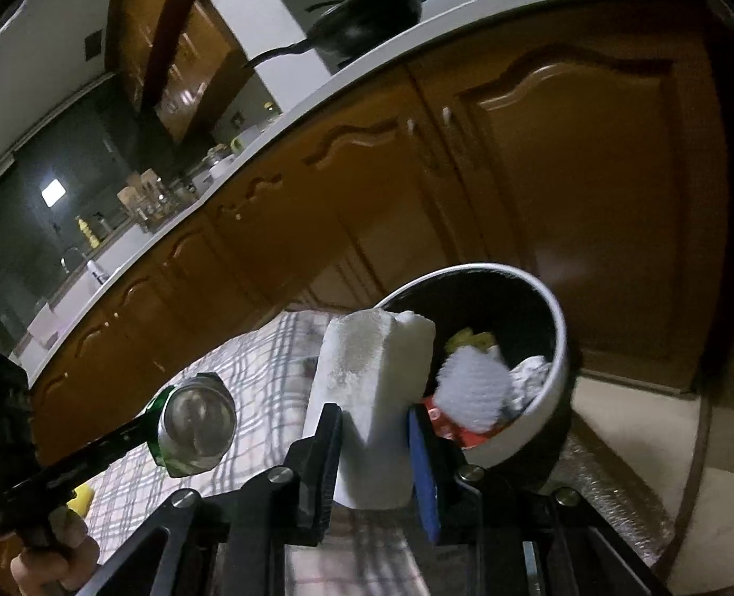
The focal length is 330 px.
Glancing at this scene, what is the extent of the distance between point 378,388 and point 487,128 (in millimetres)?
466

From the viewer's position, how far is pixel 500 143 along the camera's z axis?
0.430 m

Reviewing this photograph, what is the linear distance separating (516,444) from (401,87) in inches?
20.78

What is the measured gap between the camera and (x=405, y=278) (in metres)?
0.846

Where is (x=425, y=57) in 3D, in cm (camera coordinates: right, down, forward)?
(8.5, -37.2, 39.2)

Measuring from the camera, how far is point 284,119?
0.649 metres

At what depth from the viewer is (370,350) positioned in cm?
12.3

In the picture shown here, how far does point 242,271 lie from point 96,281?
965 mm

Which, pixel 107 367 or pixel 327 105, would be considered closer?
pixel 327 105

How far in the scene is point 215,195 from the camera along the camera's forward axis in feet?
4.135

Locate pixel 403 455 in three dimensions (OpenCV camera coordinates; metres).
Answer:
(0.014, 0.062, 0.116)

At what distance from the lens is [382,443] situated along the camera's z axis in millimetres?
110

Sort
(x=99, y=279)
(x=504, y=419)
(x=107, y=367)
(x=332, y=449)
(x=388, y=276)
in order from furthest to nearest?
(x=99, y=279)
(x=107, y=367)
(x=388, y=276)
(x=504, y=419)
(x=332, y=449)

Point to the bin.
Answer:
[557, 383]

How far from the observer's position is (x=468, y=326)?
0.335 m

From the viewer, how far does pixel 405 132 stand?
525 mm

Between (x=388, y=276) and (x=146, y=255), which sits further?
(x=146, y=255)

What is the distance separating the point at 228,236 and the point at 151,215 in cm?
63.5
